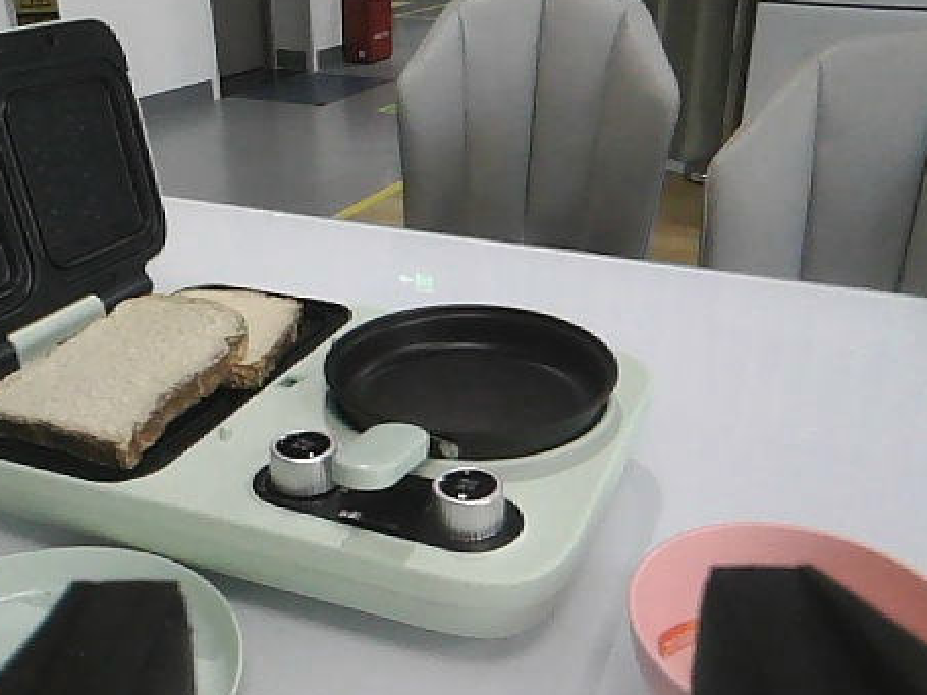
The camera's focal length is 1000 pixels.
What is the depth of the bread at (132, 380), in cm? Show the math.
Actual size ≈ 13.4 cm
Edges: (35, 443), (238, 313)
Apparent size = √((238 − 35)² + (443 − 313)²) = 241 px
Depth = focal length × actual size / apparent size = 1000 × 13.4 / 241 = 55.6 cm
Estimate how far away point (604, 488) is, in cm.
48.4
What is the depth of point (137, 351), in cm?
56.0
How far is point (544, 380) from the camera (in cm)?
59.2
